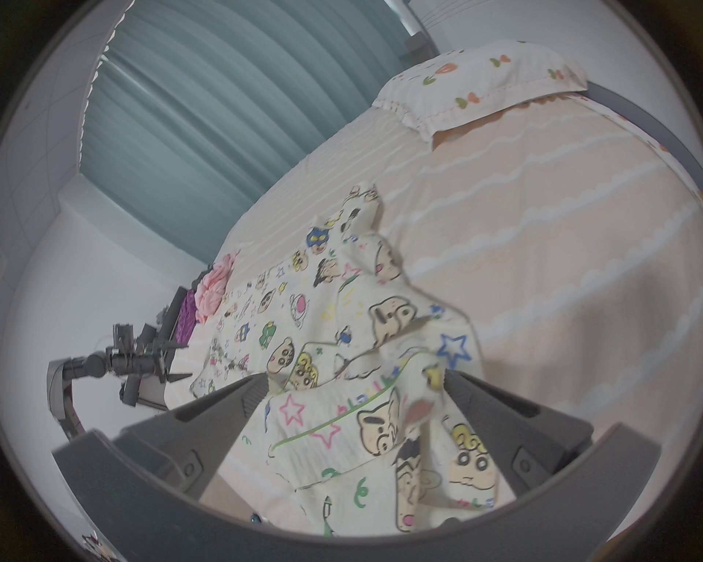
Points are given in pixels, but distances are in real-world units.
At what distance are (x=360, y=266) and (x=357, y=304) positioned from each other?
43 millimetres

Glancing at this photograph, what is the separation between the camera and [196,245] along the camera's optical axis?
2025 millimetres

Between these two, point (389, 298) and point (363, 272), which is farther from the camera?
point (363, 272)

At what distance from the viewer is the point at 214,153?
1.183m

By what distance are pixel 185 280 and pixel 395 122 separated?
305.3 cm

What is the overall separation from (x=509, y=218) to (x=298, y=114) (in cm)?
152.9

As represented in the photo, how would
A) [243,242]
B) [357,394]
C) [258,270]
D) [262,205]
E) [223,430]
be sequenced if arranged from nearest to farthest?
1. [223,430]
2. [357,394]
3. [258,270]
4. [243,242]
5. [262,205]

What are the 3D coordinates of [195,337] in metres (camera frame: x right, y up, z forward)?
(-0.659, -0.239, 0.643)

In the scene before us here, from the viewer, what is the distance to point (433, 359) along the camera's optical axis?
0.118m

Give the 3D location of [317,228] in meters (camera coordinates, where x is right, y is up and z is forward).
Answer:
(-0.059, 0.091, 0.320)

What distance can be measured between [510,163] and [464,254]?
14.9 centimetres

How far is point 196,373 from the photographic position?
454 mm

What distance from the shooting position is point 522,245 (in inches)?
4.98

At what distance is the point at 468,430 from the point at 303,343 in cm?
18.7

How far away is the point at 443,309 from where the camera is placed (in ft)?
0.436

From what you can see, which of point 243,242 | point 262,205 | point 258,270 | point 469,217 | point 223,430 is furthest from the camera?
point 262,205

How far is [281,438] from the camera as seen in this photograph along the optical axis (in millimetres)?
128

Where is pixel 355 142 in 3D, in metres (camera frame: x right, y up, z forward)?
(0.013, 0.475, 0.559)

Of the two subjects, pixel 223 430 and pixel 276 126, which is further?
pixel 276 126

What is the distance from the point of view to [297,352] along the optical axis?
220mm

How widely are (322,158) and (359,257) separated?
737 millimetres

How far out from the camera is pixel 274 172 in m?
1.386

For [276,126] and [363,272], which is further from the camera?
[276,126]
